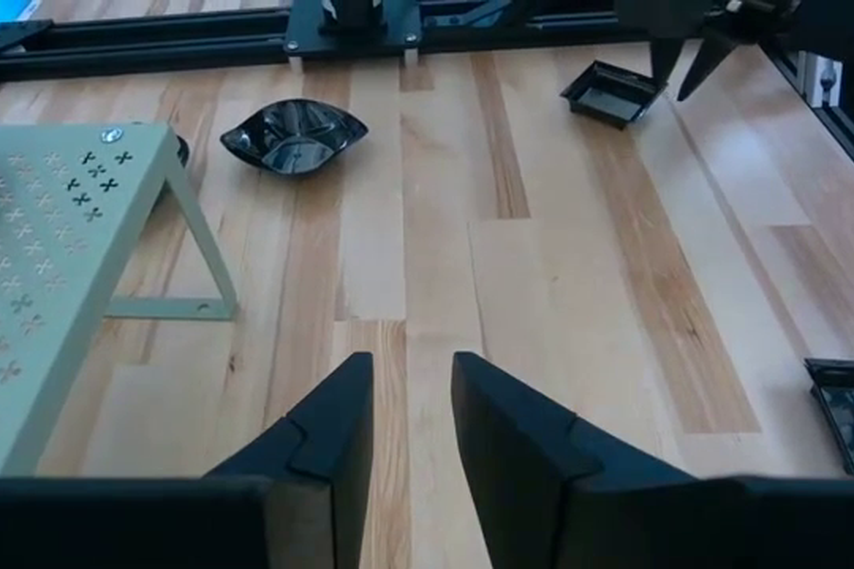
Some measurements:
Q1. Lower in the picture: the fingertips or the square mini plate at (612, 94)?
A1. The fingertips.

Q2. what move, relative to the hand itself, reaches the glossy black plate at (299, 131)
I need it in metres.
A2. Left by 0.064 m / up by 0.035 m / forward by 0.311 m.

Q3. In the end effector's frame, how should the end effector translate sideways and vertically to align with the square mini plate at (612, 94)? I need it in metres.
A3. Right by 0.186 m / up by 0.064 m.

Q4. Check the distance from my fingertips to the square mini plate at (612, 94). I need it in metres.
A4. 0.396 m.

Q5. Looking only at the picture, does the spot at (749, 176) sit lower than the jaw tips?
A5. No.

